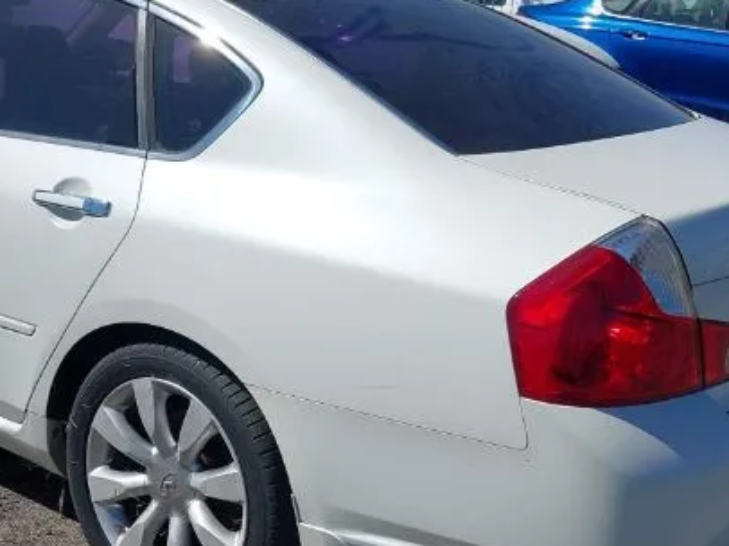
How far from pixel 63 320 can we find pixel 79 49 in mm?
739

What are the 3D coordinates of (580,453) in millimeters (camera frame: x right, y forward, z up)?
(400, 2349, -337)

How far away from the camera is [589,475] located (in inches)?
92.5

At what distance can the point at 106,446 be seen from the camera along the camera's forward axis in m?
3.03

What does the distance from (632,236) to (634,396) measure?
0.31 m

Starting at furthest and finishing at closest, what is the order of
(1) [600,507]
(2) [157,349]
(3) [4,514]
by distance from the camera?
(3) [4,514], (2) [157,349], (1) [600,507]

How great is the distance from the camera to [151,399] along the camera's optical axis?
2879 millimetres

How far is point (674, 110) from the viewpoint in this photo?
360cm

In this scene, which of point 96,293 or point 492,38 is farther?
point 492,38

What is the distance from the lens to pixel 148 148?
2952 millimetres

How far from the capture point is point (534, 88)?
328 cm

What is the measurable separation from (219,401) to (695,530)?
102 cm

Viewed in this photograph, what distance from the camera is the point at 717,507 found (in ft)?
8.21

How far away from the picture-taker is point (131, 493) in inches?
118

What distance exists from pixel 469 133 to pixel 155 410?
0.97 m

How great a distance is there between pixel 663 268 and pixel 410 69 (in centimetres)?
92

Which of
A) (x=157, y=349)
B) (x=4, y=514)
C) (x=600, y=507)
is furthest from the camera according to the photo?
(x=4, y=514)

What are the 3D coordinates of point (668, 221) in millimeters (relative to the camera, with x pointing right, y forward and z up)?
(595, 2506, 100)

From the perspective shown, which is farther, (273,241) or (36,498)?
(36,498)

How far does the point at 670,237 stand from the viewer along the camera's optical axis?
249 cm

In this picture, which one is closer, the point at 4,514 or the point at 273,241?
the point at 273,241

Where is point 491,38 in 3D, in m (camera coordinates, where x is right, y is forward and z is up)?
(0.35, 3.56, 0.66)

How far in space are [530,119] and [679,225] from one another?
2.14 feet
